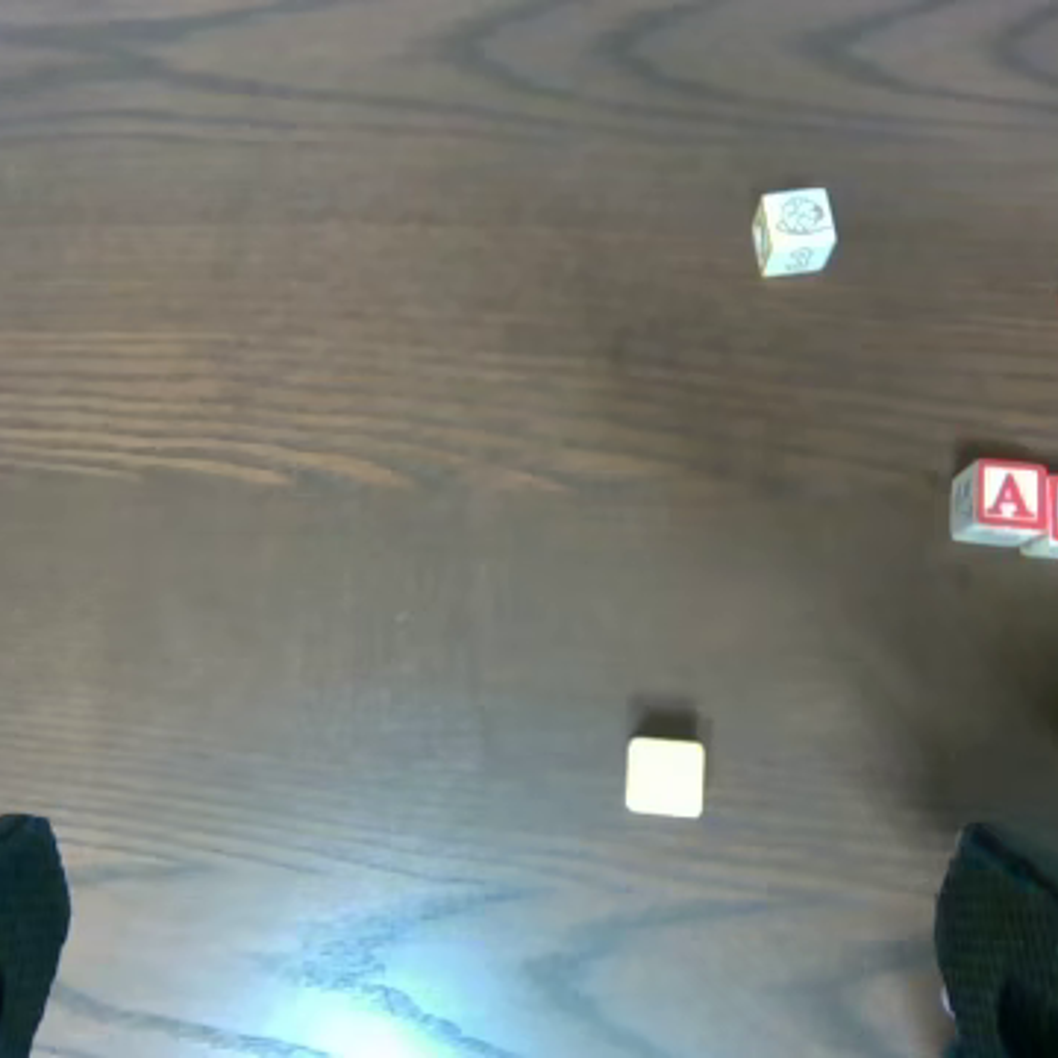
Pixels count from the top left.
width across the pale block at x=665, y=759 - 3.1cm
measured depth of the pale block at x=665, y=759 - 39.4cm
